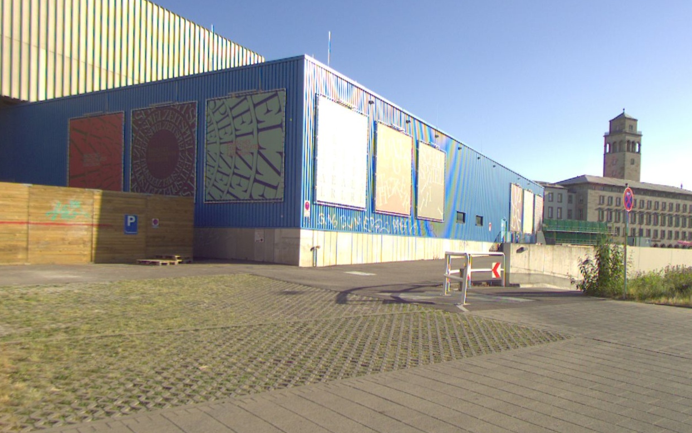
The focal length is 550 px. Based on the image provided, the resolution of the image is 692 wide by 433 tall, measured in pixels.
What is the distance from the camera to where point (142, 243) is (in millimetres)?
20819

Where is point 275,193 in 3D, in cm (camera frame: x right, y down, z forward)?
(-282, -88, 2266)

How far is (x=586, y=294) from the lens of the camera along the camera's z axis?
48.9 ft

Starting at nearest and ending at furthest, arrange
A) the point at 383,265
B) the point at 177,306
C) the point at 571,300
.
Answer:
1. the point at 177,306
2. the point at 571,300
3. the point at 383,265

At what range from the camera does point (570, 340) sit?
25.9 ft

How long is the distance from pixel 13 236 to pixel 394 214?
1757 centimetres

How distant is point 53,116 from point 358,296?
25625 millimetres

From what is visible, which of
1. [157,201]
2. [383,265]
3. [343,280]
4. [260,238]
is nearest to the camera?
[343,280]

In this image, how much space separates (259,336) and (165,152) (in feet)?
67.8

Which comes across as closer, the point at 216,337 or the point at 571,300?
the point at 216,337

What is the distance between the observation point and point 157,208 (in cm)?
2132

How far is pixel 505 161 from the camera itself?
159 feet

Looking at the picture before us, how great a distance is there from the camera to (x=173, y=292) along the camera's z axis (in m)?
11.6

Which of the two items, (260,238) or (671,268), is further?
(260,238)

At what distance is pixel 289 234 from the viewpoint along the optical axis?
22.2 metres

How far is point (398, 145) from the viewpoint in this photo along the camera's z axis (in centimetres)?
2968

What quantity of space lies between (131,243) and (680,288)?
58.6ft

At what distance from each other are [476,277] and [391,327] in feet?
43.5

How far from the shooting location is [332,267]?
867 inches

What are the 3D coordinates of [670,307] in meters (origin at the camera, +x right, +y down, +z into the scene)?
(7.14, 1.93, 11.85)

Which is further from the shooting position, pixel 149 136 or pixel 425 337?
pixel 149 136

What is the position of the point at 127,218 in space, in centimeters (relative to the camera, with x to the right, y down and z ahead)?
(-791, 9, 2038)

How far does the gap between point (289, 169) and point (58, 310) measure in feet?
46.7
